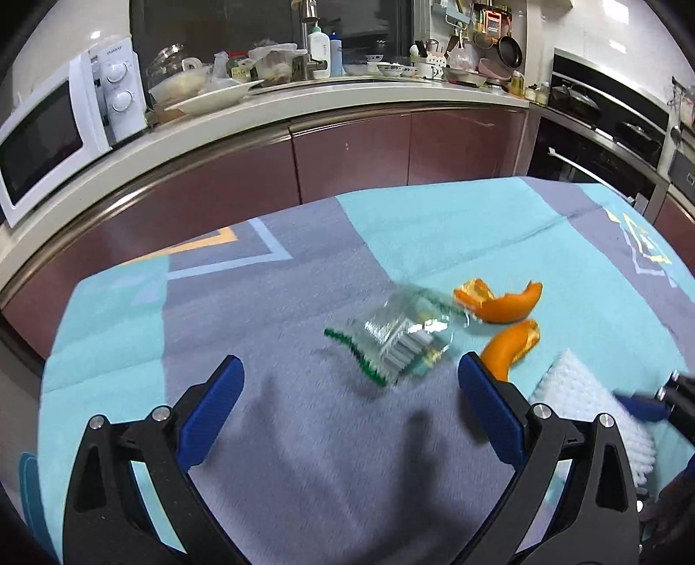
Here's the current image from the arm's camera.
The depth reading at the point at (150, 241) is 358 mm.
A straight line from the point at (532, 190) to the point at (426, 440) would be 342 mm long.
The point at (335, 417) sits 125 mm from the camera.
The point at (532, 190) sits 290 mm from the camera.
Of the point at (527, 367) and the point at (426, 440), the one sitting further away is the point at (527, 367).
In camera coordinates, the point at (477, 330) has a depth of 159 mm.
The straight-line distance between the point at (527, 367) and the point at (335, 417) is 122 mm.
